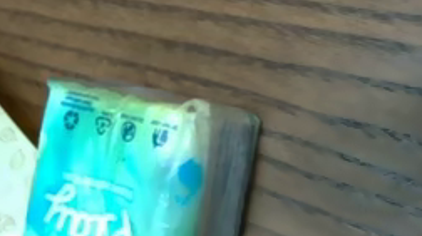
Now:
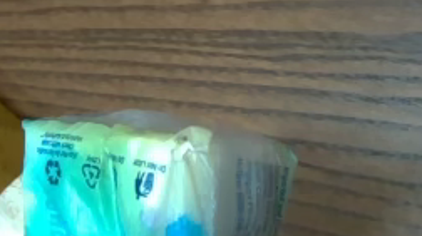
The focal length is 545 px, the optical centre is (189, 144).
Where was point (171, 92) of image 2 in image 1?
[162, 27]
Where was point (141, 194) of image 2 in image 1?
moved
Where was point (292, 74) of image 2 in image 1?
[351, 12]
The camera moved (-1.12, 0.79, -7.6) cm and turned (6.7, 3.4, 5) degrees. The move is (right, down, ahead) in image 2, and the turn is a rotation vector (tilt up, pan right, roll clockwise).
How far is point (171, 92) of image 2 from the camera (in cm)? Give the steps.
Match in image 1: (162, 27)
Lens distortion: small
Corrected for the turn = (162, 27) rotated by (-6.7, -3.4, -5) degrees = (123, 96)
Parallax in x = 123 − 171 = -48 px
Pixels from centre = 123 − 189 = -66 px
Depth = (focal length × move right − pixels from centre × move ahead) ÷ parallax = (545 × (-1.12) − (-66) × (-7.6)) ÷ (-48) = (-610.4 − 501.6) ÷ (-48) = -1112 ÷ (-48) = 23.2 cm
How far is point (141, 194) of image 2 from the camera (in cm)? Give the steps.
Match in image 1: it moved, so can't triangulate
Depth ≈ 8.6 cm
